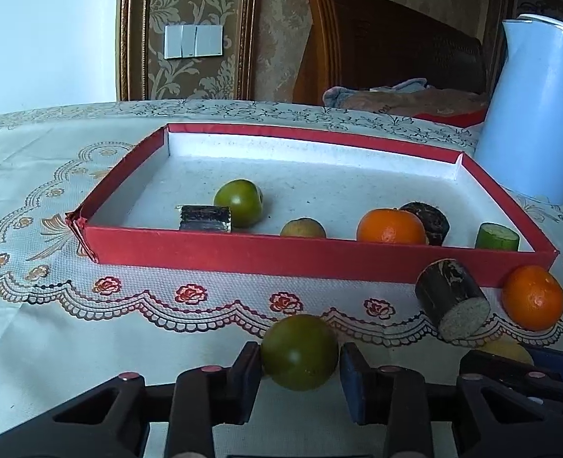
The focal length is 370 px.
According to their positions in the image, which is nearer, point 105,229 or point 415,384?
point 415,384

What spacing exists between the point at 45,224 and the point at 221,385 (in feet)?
0.769

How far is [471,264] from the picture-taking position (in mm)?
209

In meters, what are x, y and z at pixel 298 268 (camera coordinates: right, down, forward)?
(0.009, 0.022, 0.215)

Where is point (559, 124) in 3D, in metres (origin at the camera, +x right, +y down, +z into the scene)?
(0.332, -0.135, 0.351)

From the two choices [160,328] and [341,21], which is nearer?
[160,328]

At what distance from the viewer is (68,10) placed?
664 millimetres

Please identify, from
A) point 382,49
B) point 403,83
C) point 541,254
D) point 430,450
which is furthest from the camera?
point 403,83

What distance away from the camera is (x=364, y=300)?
210mm

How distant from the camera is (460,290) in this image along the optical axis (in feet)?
0.577

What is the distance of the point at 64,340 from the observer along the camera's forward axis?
163mm

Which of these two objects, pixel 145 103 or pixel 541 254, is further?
pixel 145 103

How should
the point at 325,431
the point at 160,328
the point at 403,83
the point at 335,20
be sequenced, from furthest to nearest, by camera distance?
the point at 403,83 > the point at 335,20 > the point at 160,328 > the point at 325,431

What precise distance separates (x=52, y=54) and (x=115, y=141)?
1.772 feet

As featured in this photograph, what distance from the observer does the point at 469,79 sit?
81.88 inches

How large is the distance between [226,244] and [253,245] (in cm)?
1.5

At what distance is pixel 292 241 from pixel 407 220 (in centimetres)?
7.2

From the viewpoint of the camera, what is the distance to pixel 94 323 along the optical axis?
177mm

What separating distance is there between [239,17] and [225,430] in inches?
42.10

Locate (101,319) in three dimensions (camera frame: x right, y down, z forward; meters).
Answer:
(-0.096, 0.046, 0.179)

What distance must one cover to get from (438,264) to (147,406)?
16.6cm

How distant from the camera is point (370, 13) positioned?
1266mm

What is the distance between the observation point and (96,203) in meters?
0.232
